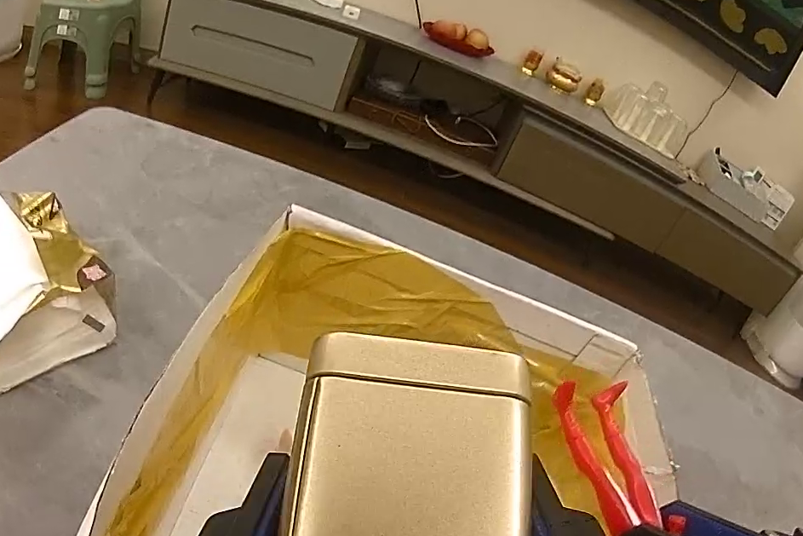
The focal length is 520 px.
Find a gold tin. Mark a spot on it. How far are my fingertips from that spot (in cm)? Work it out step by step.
Where the fingertips would meet: at (399, 466), depth ≈ 13.1 cm
Gold tin: at (410, 464), depth ≈ 9.1 cm
Ahead = object depth - fingertip depth = 9.1 - 13.1 = -4.0 cm
Right of the fingertips ≈ 0.2 cm
Down from the fingertips ≈ -1.1 cm
Straight-line distance = √(ahead² + right² + down²) = √((-4.0)² + 0.2² + (-1.1)²) = 4.2 cm
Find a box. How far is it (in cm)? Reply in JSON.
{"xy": [163, 381], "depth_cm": 17.0}
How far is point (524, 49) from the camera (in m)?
1.518
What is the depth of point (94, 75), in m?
1.354
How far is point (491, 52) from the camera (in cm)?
145.6
